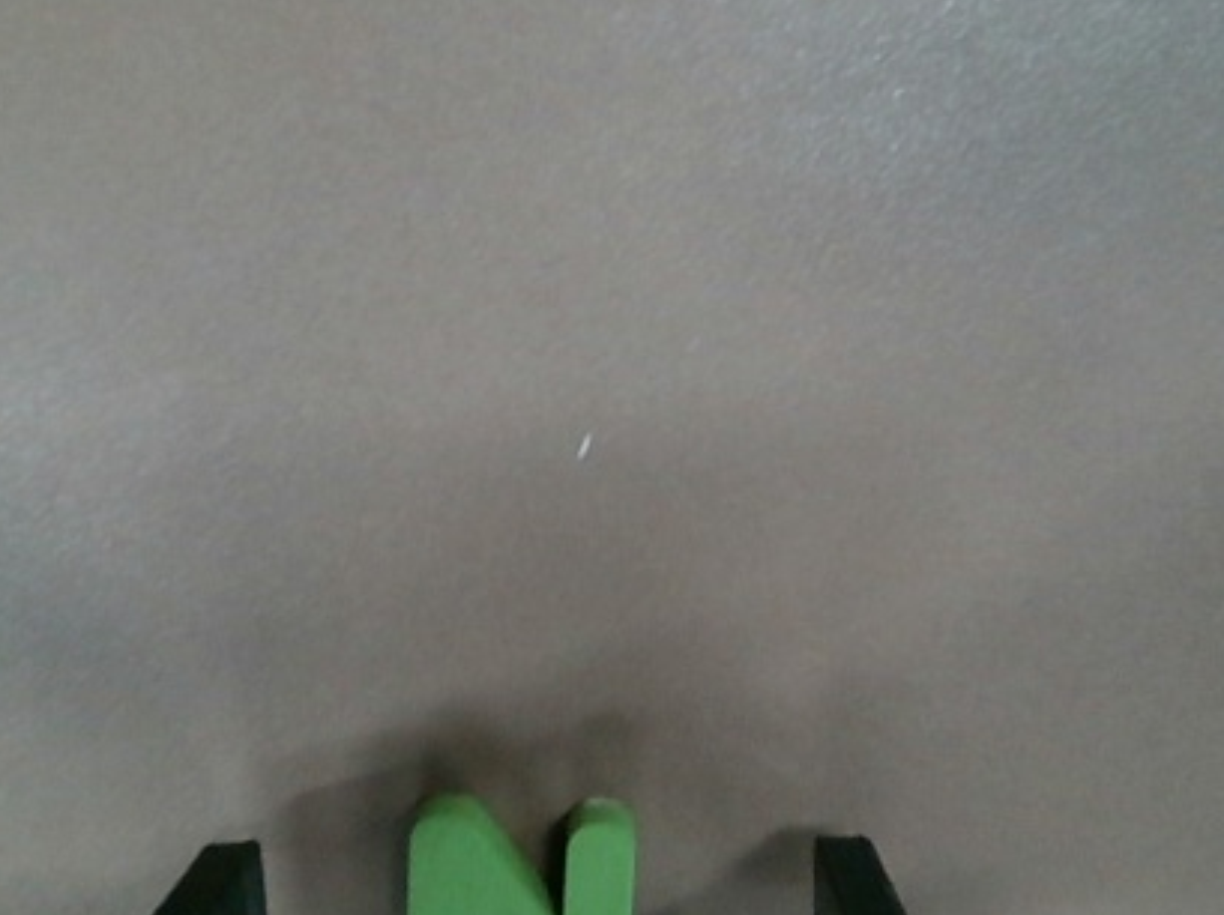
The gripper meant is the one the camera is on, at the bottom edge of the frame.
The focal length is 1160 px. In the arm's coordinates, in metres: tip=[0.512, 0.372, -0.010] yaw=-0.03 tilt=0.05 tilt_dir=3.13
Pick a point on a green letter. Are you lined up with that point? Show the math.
Green letter: pixel (471, 883)
Going straight down, the gripper lands at: (538, 877)
Error right in the image ≈ -0.007 m
Error up in the image ≈ 0.006 m
Image right, in the arm's axes = (cos(yaw), sin(yaw)) = (cos(-0.03), sin(-0.03)) = (1.000, -0.030)
Image up, in the arm's axes = (-sin(yaw), cos(yaw)) = (0.030, 1.000)
Move = error right * image right + error up * image up = -0.007 * (1.000, -0.030) + 0.006 * (0.030, 1.000) = (-0.007, 0.006) m
Target = tip + move = (0.512, 0.372) + (-0.007, 0.006) = (0.505, 0.378) m
Length of the move = sqrt((-0.007)^2 + 0.006^2) = 0.009 m
Lined up (within 0.02 m)? 0.009 < 0.02, so yes
